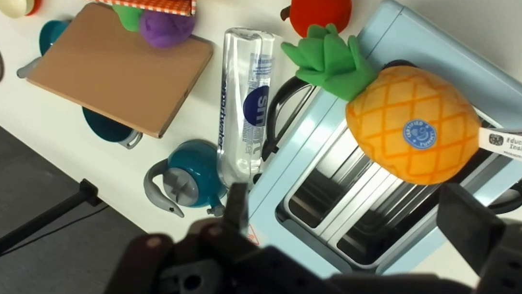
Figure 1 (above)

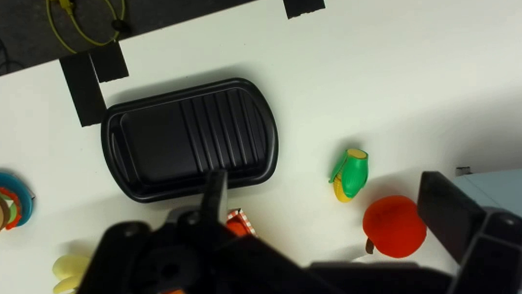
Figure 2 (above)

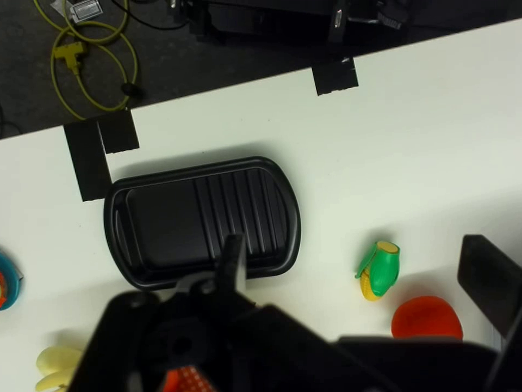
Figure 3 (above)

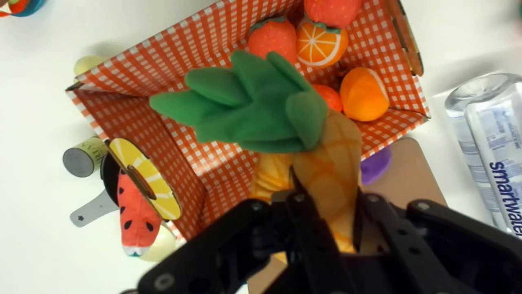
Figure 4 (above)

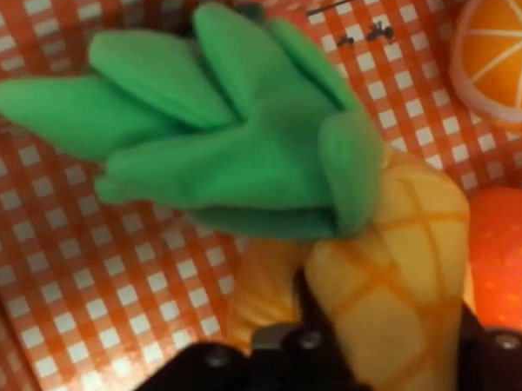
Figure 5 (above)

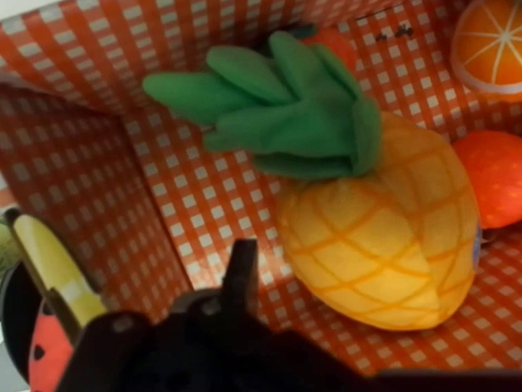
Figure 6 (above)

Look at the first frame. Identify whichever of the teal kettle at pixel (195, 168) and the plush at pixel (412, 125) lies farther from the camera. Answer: teal kettle
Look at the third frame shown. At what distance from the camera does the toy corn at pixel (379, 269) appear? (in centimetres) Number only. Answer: 46.6
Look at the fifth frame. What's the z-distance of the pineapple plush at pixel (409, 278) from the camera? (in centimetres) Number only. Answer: 13.5
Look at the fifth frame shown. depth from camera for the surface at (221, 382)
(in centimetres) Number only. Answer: 11.2
